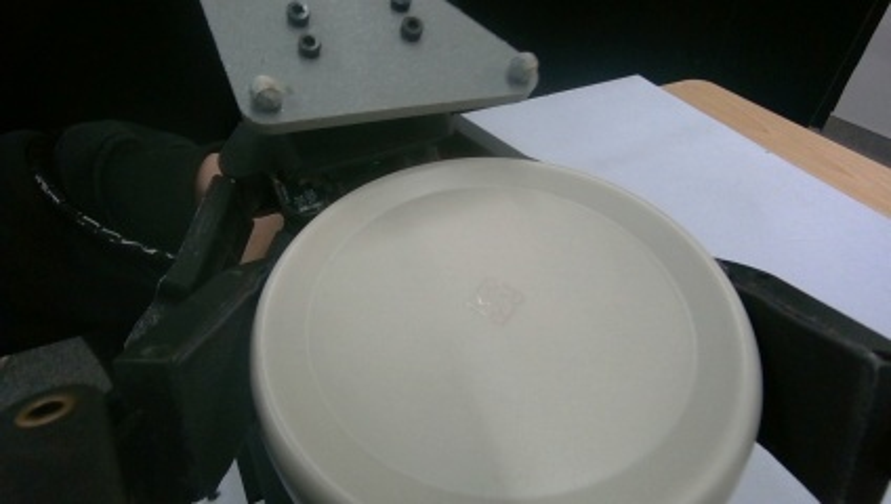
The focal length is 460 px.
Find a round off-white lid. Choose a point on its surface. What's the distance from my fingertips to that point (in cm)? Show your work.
Where the fingertips would meet: at (480, 278), depth ≈ 11.2 cm
Round off-white lid: at (505, 355), depth ≈ 6.9 cm
Forward = object depth - fingertip depth = 6.9 - 11.2 = -4.3 cm
Right of the fingertips ≈ 0.0 cm
Down from the fingertips ≈ 0.9 cm
Straight-line distance = √(forward² + right² + down²) = √((-4.3)² + 0.0² + 0.9²) = 4.4 cm
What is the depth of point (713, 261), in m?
0.078
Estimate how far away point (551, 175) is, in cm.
9.2
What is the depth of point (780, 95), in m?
1.097
